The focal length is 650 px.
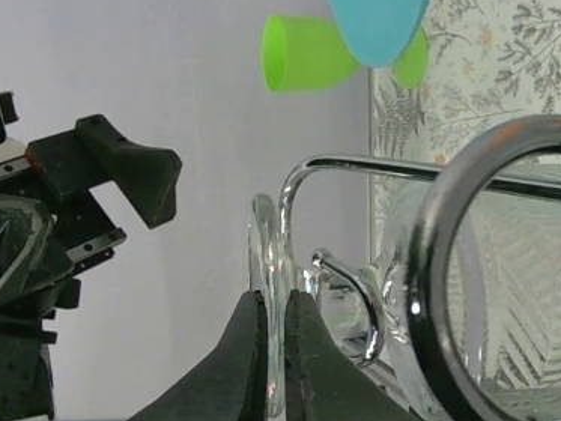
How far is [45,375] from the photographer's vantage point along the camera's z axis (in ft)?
1.621

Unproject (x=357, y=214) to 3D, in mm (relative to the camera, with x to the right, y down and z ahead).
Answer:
(111, 6, 944)

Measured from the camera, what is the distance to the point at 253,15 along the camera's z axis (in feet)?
2.868

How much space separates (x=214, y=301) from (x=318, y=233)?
0.178 metres

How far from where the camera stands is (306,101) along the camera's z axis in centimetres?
91.4

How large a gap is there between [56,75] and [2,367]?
44.0cm

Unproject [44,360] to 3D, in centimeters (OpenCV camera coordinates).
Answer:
(-17.9, 11.3, 49.1)

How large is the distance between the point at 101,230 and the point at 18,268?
95 mm

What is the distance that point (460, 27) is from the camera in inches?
25.79

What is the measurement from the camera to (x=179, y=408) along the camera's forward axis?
3.12 inches

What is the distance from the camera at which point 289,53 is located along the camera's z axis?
26.02 inches

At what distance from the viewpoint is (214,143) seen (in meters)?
0.881

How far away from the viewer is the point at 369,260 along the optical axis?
36.38 inches

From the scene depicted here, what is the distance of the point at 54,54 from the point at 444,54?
18.34 inches

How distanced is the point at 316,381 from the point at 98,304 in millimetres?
818

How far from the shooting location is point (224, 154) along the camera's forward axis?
88.9 cm

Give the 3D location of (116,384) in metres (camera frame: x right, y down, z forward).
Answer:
(-0.224, 0.237, 0.885)

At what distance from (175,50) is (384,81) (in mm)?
273
